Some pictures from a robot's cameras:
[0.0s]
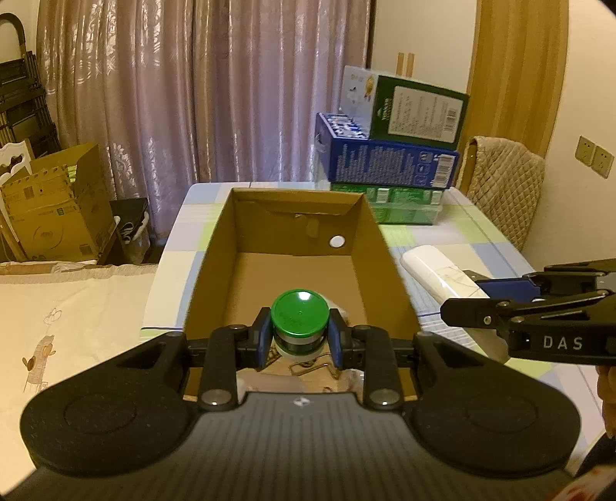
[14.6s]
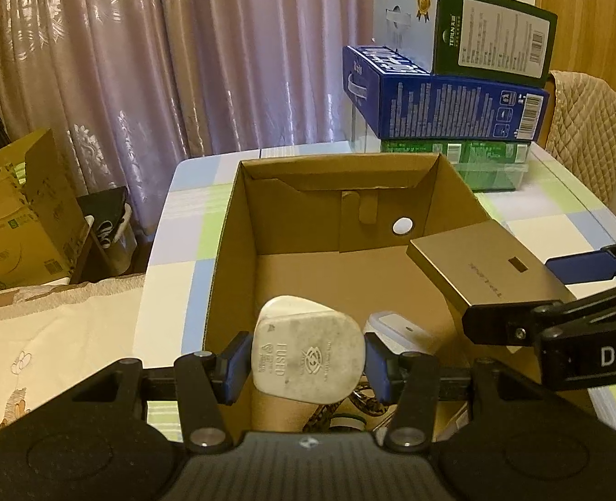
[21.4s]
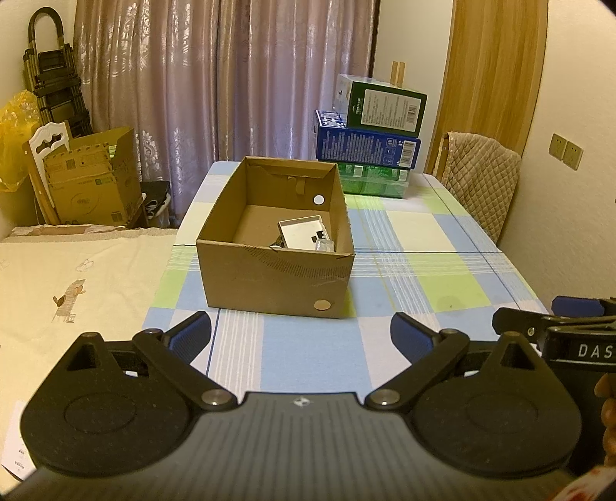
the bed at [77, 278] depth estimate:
78.4 cm
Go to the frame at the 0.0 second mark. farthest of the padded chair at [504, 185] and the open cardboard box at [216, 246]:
the padded chair
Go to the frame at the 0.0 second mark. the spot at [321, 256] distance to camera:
51.2 cm
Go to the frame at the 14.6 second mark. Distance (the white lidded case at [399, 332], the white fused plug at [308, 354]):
15.1 cm
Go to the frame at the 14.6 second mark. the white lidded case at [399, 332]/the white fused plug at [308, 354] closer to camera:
the white fused plug
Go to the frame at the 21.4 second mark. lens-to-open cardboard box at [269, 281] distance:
39.4 cm
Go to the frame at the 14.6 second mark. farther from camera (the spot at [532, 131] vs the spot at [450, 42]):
the spot at [532, 131]
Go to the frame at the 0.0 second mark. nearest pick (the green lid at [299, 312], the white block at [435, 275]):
the green lid
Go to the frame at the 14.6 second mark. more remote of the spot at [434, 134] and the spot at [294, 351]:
the spot at [434, 134]
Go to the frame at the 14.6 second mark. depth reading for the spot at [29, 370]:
55.5 cm
